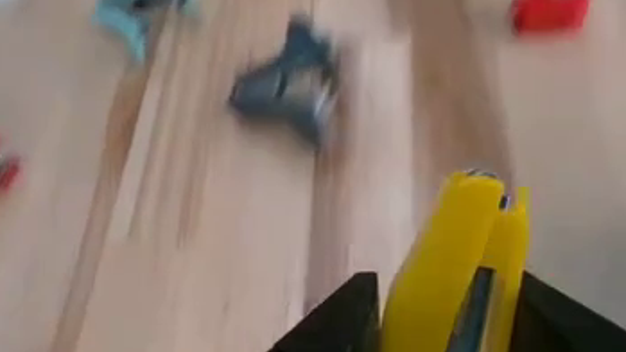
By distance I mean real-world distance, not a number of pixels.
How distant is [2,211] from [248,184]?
11.3cm

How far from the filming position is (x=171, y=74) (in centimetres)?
31.1

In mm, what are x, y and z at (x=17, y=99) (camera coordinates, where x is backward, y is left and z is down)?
(-319, 149, -38)

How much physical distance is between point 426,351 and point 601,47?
23.6 centimetres

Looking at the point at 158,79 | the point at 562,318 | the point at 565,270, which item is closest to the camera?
the point at 562,318

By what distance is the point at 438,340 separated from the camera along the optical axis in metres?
0.095

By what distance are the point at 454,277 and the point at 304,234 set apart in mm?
153

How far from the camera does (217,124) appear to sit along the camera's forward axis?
0.945ft

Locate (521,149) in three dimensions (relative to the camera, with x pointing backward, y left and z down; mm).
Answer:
(-251, -93, -12)

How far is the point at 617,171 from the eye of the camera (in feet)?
0.775

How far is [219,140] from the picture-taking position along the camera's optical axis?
0.282 meters

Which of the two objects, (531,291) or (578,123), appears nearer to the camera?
(531,291)

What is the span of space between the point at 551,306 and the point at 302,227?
171 millimetres

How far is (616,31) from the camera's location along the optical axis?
0.910 feet

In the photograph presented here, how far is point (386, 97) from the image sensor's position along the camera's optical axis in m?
0.279

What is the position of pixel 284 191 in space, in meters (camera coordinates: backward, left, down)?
(-0.261, 0.012, 0.007)

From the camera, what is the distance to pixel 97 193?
0.913ft

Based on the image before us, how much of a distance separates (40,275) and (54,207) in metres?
0.033

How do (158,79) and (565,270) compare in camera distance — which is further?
(158,79)

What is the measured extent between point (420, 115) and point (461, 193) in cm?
17.3

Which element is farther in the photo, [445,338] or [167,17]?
[167,17]

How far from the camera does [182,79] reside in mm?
308

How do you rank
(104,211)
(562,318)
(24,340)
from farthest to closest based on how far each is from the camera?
(104,211) → (24,340) → (562,318)
